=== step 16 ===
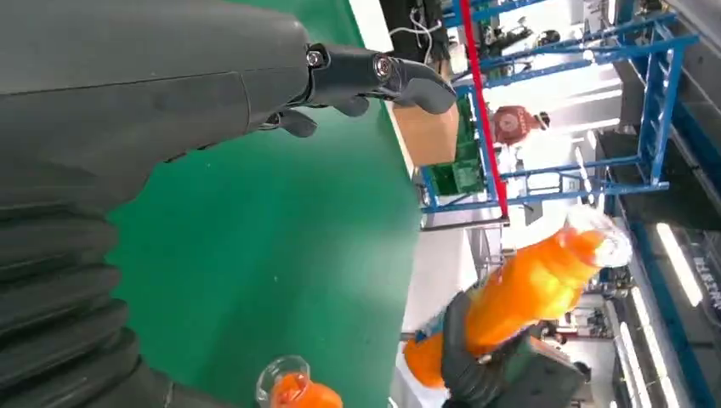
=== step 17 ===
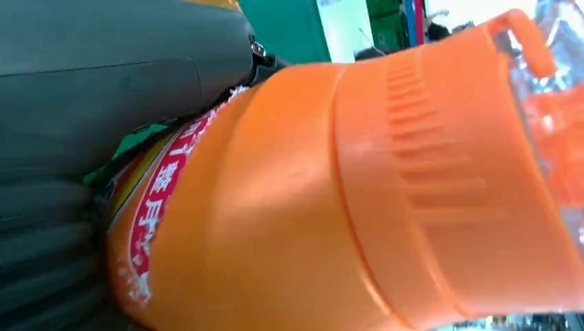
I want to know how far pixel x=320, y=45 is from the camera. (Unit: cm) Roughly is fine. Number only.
71
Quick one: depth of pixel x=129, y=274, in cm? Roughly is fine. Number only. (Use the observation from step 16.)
29
